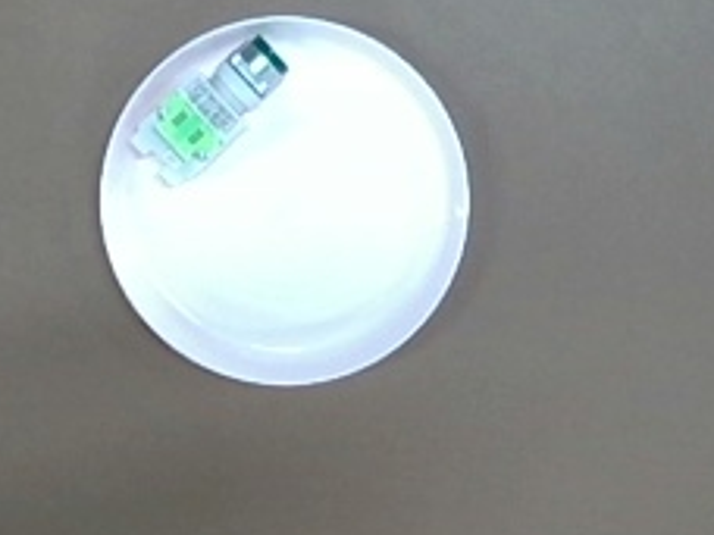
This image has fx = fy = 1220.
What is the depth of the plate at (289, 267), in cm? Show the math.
True size: about 18.5 cm
Edge pixels: (101, 200), (468, 200)
Apparent size = 468 - 101 = 367 px
Depth = focal length * true size / apparent size = 1220 * 18.5 / 367 = 61.5 cm
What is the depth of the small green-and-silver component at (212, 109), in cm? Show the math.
True size: about 7.7 cm
Edge pixels: (157, 158), (274, 54)
Apparent size = sqrt((274 - 157)^2 + (158 - 54)^2) = 157 px
Depth = focal length * true size / apparent size = 1220 * 7.7 / 157 = 59.8 cm
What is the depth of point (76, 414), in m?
0.640
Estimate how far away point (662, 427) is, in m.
0.630
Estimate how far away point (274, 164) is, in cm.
61.8
